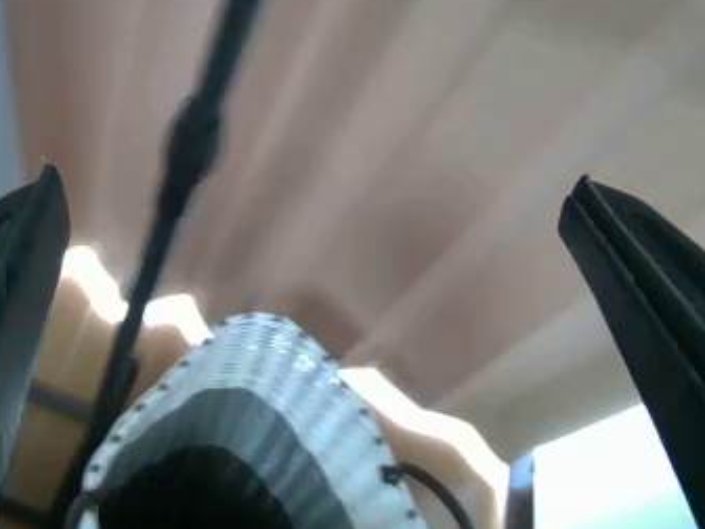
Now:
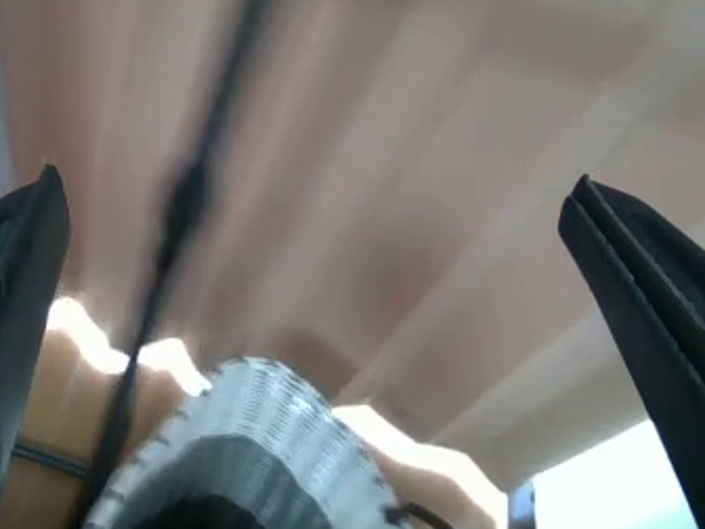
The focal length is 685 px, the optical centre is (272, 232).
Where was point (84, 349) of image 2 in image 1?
[94, 300]
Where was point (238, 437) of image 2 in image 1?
[241, 391]
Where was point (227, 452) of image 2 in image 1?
[230, 405]
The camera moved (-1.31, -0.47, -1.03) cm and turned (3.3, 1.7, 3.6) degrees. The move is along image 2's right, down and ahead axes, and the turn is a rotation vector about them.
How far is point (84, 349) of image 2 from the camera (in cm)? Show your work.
Match in image 1: (94, 300)
Lens distortion: small
Corrected for the turn = (94, 300) rotated by (-3.3, -1.7, -3.6) degrees = (77, 353)
Parallax in x = 77 - 84 = -7 px, too small to triangulate
Depth by eye: about 105.4 cm
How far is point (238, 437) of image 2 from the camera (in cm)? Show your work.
Match in image 1: (241, 391)
Lens distortion: small
Corrected for the turn = (241, 391) rotated by (-3.3, -1.7, -3.6) degrees = (231, 436)
Parallax in x = 231 - 238 = -7 px, too small to triangulate
Depth by eye: about 73.6 cm
